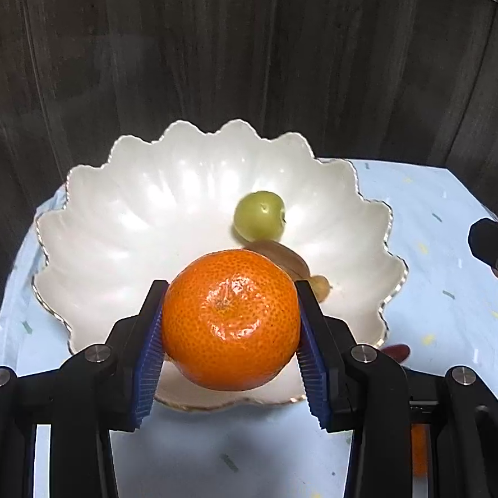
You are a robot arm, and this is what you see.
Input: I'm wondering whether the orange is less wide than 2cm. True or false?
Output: False
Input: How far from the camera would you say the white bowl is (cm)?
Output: 31.7cm
